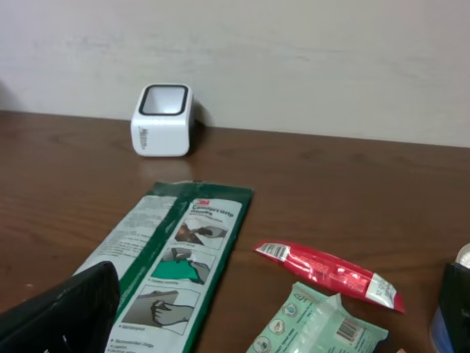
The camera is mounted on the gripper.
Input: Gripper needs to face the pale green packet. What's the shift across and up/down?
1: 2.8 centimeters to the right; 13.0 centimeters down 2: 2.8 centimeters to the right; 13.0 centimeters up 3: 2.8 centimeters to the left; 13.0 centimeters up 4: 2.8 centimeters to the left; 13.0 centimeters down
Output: 1
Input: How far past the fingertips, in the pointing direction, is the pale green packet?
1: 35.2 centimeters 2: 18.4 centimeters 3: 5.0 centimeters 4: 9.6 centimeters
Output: 4
